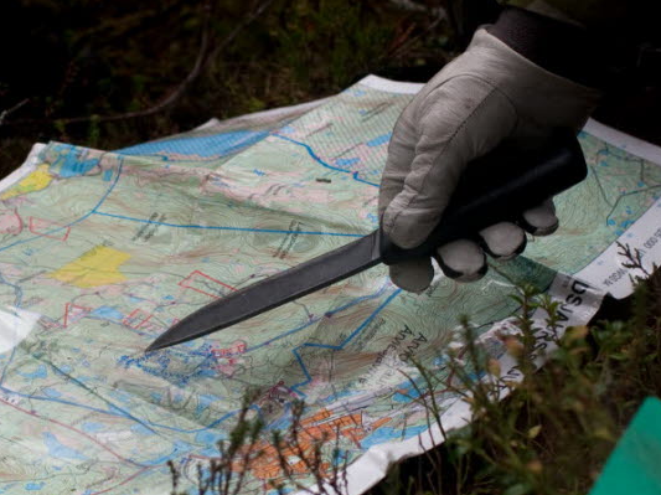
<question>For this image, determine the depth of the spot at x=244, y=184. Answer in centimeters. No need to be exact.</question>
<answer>Looks like 102 centimeters.</answer>
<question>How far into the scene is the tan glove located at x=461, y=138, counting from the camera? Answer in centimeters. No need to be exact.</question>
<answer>Roughly 82 centimeters from the viewpoint.</answer>
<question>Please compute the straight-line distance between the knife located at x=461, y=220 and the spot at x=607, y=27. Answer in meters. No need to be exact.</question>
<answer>The distance is about 0.12 meters.</answer>
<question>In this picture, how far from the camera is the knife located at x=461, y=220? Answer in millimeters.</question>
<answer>813 millimeters, roughly.</answer>
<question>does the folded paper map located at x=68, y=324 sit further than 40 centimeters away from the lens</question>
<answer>Yes.</answer>
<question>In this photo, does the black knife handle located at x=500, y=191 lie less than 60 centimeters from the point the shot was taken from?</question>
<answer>No.</answer>
